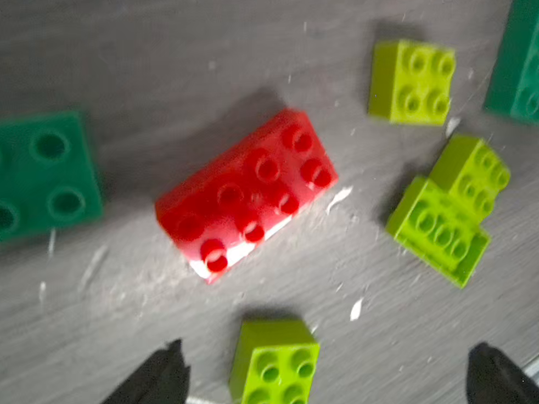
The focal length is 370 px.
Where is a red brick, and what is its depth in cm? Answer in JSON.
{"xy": [247, 188], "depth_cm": 13.5}
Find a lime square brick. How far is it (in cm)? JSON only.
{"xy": [275, 371], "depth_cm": 15.5}
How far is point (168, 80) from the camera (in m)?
0.133
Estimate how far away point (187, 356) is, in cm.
15.8
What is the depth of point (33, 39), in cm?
11.4
